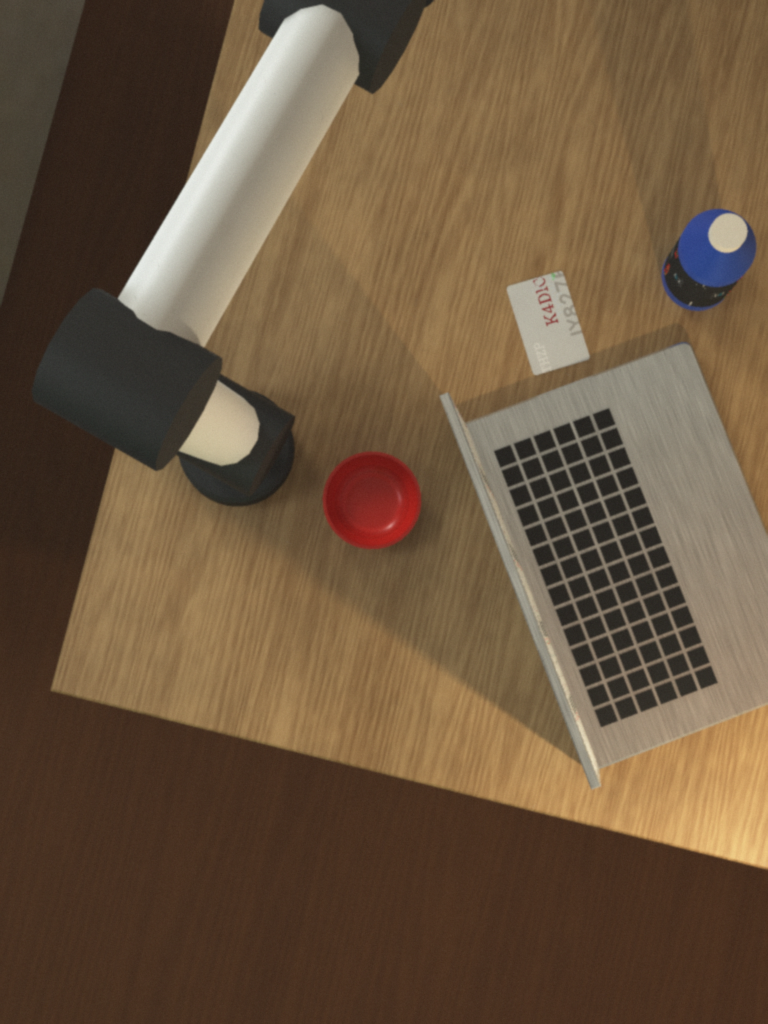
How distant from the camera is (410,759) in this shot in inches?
64.98

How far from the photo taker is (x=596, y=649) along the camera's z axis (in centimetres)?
165.0

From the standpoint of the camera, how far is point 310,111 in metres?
1.170

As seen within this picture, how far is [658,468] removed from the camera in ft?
5.477

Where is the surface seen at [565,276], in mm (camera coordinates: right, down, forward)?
(166, -215, 1701)

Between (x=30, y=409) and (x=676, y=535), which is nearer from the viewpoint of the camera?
(x=676, y=535)

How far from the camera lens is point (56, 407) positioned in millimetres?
1098

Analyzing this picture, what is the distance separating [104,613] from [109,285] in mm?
781

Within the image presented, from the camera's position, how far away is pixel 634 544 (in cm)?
166.0

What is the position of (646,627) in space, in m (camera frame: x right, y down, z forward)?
(0.233, 0.102, 1.652)

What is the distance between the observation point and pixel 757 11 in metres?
1.731

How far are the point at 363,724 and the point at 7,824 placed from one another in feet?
2.548

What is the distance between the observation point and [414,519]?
1651mm

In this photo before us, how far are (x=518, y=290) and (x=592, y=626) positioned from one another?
0.313 metres

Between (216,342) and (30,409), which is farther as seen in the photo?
(30,409)

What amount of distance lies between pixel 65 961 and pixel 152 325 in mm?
1346

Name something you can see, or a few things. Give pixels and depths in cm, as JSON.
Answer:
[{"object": "bowl", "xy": [371, 500], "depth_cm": 167.3}, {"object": "bottle", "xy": [708, 259], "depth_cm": 157.4}]
